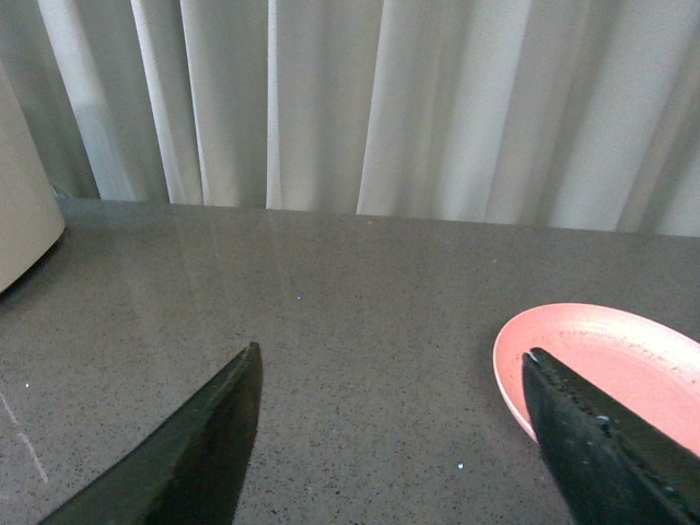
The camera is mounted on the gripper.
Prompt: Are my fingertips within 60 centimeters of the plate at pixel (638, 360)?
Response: Yep.

